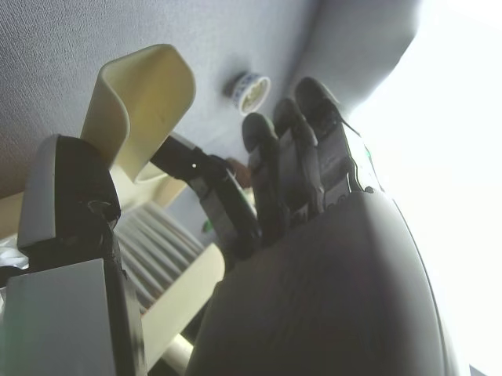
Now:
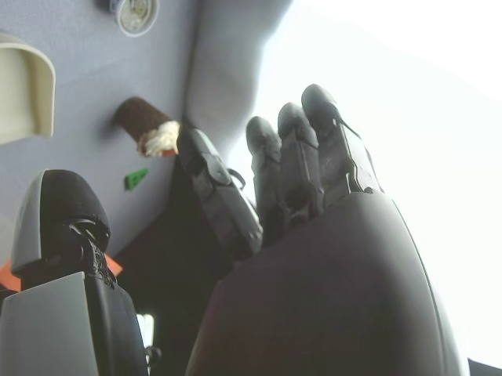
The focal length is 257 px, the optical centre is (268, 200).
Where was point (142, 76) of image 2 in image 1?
[239, 140]
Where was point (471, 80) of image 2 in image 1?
out of view
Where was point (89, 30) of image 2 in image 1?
[213, 114]
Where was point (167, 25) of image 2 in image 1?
[265, 98]
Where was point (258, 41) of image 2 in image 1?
[346, 108]
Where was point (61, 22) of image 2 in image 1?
[197, 111]
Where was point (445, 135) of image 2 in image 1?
out of view
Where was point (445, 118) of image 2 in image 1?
out of view
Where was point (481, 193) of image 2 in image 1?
out of view
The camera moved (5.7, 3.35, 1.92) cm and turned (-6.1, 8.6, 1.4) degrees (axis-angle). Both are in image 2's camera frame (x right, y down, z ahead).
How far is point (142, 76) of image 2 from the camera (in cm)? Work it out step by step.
Same point in image 1: (239, 140)
Lens distortion: small
With the camera's turn undone = (239, 140) rotated by (6.1, -8.6, -1.4) degrees = (195, 109)
Parallax in x = 195 - 142 = 53 px
Pixels from centre = 195 - 268 = -73 px
Depth = (focal length · move right - pixels from centre · move ahead) / parallax = (257 · 5.7 - (-73) · 1.92) / 53 = (1464.9 - (-140.16)) / 53 = 1605.06 / 53 = 30.3 cm
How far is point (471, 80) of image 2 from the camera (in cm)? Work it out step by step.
Same point in image 1: out of view, so can't triangulate
Depth ≈ 26.1 cm
